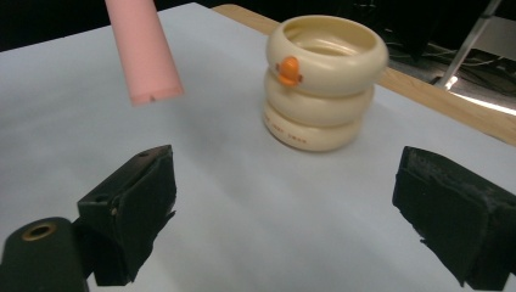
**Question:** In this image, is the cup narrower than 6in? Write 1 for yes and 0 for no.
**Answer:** 1

